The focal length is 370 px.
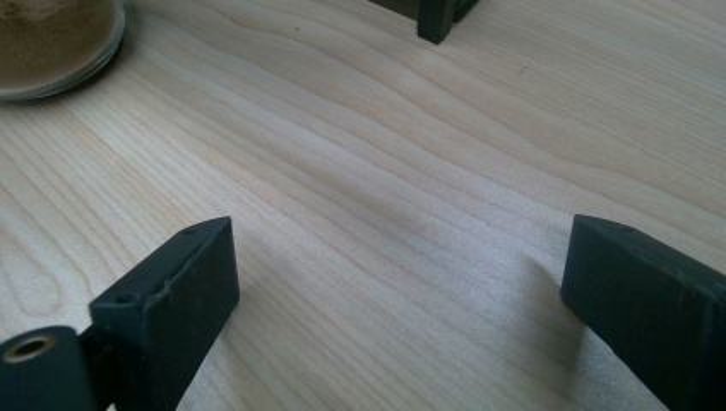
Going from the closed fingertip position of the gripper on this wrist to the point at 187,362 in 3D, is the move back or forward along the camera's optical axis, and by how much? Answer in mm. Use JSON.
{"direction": "back", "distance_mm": 37}

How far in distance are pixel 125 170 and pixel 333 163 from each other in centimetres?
8.8

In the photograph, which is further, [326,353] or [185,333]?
[326,353]

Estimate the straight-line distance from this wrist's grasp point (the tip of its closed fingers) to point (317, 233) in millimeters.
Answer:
40

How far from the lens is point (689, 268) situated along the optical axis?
6.7 centimetres

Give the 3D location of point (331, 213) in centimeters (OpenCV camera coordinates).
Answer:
(-1.2, 0.3, 14.7)

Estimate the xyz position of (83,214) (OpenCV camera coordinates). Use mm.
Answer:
(-112, 4, 148)

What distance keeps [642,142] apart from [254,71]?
7.15 inches

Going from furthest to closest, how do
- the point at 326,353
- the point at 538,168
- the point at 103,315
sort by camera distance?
the point at 538,168 → the point at 326,353 → the point at 103,315

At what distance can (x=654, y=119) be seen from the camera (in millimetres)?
167

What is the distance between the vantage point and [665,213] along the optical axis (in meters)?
0.144

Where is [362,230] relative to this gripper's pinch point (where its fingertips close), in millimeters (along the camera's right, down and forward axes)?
(-9, 3, 31)

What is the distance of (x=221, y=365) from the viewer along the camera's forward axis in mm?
121

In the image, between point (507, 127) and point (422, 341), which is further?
point (507, 127)

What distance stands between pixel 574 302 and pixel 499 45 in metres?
0.145

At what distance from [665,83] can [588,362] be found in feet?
0.470

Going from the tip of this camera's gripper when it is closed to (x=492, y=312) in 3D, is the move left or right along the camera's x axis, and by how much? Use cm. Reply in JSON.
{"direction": "right", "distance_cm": 3.6}

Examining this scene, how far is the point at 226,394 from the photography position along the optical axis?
11.7 cm

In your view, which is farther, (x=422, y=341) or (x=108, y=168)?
(x=108, y=168)

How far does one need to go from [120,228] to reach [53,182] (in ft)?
0.135

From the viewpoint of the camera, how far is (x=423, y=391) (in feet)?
0.385

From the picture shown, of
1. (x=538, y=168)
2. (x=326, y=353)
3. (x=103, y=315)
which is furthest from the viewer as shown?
(x=538, y=168)

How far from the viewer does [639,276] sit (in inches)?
2.85

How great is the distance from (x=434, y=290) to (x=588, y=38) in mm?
162

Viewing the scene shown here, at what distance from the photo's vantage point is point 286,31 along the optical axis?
19.9 centimetres

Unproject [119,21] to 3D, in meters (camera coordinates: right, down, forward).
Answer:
(-0.122, -0.093, 0.185)

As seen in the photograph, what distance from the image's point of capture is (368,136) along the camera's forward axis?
0.164 m
